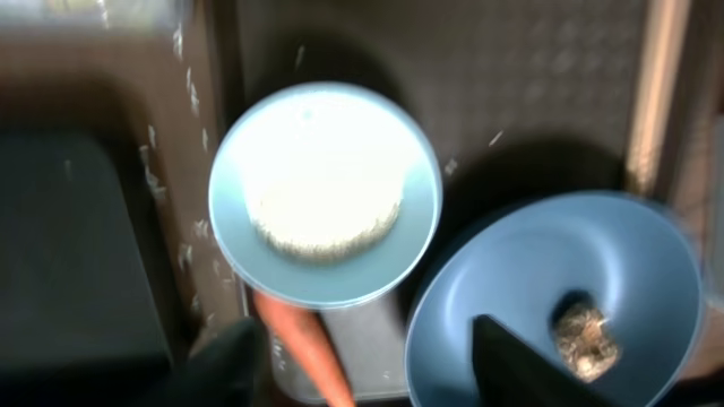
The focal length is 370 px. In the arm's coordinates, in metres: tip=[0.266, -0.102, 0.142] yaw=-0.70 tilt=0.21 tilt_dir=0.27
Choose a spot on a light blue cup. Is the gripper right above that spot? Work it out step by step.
Light blue cup: at (328, 107)
Going straight down, the gripper lands at: (336, 195)
Offset right in the image ≈ -0.005 m
Offset up in the image ≈ 0.052 m
Image right, in the arm's axes = (cos(yaw), sin(yaw)) = (cos(-0.70), sin(-0.70)) = (0.765, -0.644)
Image up, in the arm's axes = (-sin(yaw), cos(yaw)) = (0.644, 0.765)
Move = offset right * image right + offset up * image up = -0.005 * (0.765, -0.644) + 0.052 * (0.644, 0.765) = (0.030, 0.043) m
Target = tip + move = (0.266, -0.102) + (0.030, 0.043) = (0.296, -0.059) m
Distance to move = sqrt(0.030^2 + 0.043^2) = 0.052 m
Lined up (within 0.02 m)? 0.052 >= 0.02, so no
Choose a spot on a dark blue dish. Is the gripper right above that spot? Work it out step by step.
Dark blue dish: at (596, 244)
Going straight down, the gripper lands at: (336, 195)
Offset right in the image ≈ 0.184 m
Offset up in the image ≈ -0.040 m
Image right, in the arm's axes = (cos(yaw), sin(yaw)) = (cos(-0.70), sin(-0.70)) = (0.765, -0.644)
Image up, in the arm's axes = (-sin(yaw), cos(yaw)) = (0.644, 0.765)
Move = offset right * image right + offset up * image up = 0.184 * (0.765, -0.644) + (-0.040) * (0.644, 0.765) = (0.115, -0.149) m
Target = tip + move = (0.266, -0.102) + (0.115, -0.149) = (0.381, -0.251) m
Distance to move = sqrt(0.115^2 + (-0.149)^2) = 0.188 m
Lined up (within 0.02 m)? 0.188 >= 0.02, so no
